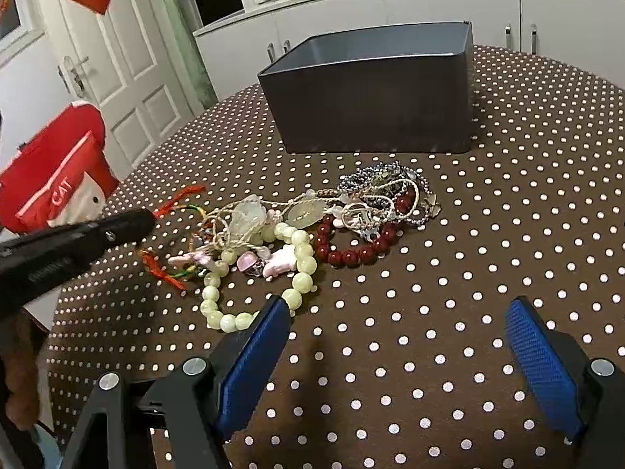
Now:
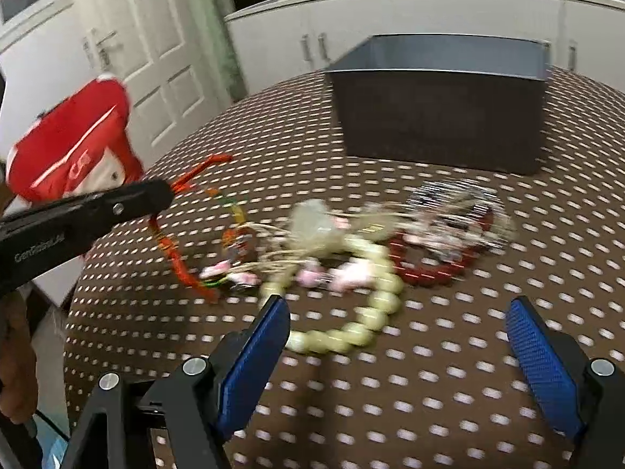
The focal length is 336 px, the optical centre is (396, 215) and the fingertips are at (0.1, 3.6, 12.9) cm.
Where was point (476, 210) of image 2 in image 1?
[399, 189]
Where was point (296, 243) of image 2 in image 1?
[233, 236]
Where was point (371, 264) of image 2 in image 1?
[295, 249]
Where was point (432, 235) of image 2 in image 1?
[355, 217]
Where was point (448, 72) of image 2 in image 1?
[369, 61]
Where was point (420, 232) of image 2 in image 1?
[345, 215]
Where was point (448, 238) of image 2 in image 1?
[369, 218]
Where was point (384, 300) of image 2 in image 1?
[300, 281]
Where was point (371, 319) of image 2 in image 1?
[290, 299]
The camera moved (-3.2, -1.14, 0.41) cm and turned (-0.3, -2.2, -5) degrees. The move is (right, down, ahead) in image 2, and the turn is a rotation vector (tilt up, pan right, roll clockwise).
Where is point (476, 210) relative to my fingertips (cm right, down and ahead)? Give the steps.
Same point in image 1: (399, 189)
Lens distortion: small
With the camera's turn undone = (399, 189) rotated by (0.3, 2.2, 5) degrees = (414, 188)
Disparity in x = 414 - 476 = -62 px
Pixels from centre = 414 - 396 = 18 px
Depth = (focal length · move right - pixels from centre · move ahead) / disparity = (336 · (-3.2) - 18 · 0.41) / (-62) = (-1075.2 - 7.38) / (-62) = -1082.58 / (-62) = 17.5 cm
Right of the camera = (x - centre x) · depth / focal length = (476 - 396) · 17.5 / 336 = 4.2 cm
Down from the camera = (y - centre y) · depth / focal length = (210 - 215) · 17.5 / 336 = -0.3 cm
From the fingertips = (right, down, depth) - fingertips = (4.2, -0.3, 17.5) - (0.1, 3.6, 12.9) = (4.1, -3.9, 4.6) cm
Between the fingers? no
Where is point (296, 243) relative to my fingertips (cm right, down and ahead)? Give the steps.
Same point in image 1: (233, 236)
Lens distortion: too large to triangulate
Estimated depth ≈ 16.7 cm
Right of the camera = (x - centre x) · depth / focal length = (296 - 396) · 16.7 / 336 = -5.0 cm
Down from the camera = (y - centre y) · depth / focal length = (243 - 215) · 16.7 / 336 = 1.4 cm
From the fingertips = (right, down, depth) - fingertips = (-5.0, 1.4, 16.7) - (0.1, 3.6, 12.9) = (-5.1, -2.2, 3.8) cm
Between the fingers? no
